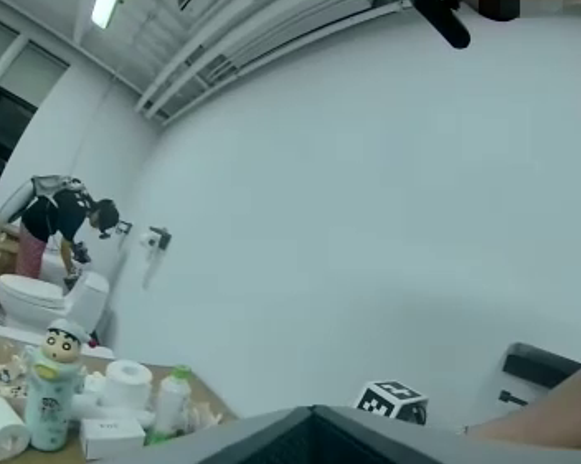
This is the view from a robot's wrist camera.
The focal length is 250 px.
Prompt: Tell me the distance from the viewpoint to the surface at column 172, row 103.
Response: 117.1 inches.

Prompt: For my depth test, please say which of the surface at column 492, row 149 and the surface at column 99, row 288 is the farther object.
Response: The surface at column 99, row 288.

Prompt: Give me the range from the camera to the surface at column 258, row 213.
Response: 38.1 inches.

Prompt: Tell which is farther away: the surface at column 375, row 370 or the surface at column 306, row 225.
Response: The surface at column 306, row 225.

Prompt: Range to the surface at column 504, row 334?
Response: 13.3 inches.

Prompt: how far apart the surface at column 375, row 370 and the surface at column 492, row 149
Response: 24.2 inches.

